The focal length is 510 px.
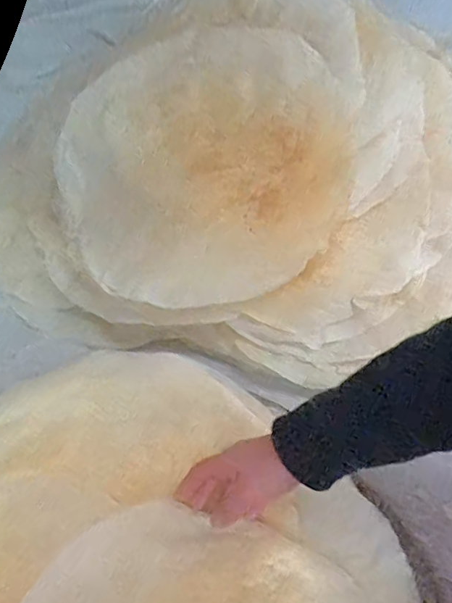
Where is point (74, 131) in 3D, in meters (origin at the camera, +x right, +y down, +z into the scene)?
(-0.184, -0.207, 0.631)

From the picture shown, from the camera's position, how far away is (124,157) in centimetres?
60.0

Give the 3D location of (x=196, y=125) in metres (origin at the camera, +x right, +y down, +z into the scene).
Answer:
(-0.034, -0.204, 0.599)

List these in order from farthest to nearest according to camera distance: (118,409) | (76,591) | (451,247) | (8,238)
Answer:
(8,238), (451,247), (118,409), (76,591)

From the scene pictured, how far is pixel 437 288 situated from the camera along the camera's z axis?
58.8 centimetres

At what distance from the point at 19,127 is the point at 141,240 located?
31.7 centimetres

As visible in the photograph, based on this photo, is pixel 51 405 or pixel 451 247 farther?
pixel 451 247

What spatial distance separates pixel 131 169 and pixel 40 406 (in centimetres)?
28.3

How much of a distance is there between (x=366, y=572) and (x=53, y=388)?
0.36 meters

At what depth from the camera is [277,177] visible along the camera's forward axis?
56.1 cm

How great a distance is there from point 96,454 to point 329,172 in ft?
1.28

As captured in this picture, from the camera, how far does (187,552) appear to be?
0.48 m

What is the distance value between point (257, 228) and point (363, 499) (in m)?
0.30

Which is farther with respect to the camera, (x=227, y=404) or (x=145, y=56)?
(x=145, y=56)

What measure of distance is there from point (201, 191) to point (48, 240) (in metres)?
0.22

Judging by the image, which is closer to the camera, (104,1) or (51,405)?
(51,405)

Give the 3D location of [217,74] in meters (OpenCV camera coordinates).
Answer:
(-0.010, -0.267, 0.610)

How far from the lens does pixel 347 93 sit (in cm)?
59.2

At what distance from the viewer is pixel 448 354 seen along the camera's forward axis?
1.189 feet

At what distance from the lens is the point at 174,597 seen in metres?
0.46

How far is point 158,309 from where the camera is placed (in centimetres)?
56.0

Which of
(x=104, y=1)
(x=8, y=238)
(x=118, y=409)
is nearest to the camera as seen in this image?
(x=118, y=409)

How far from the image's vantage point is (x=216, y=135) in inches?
23.25
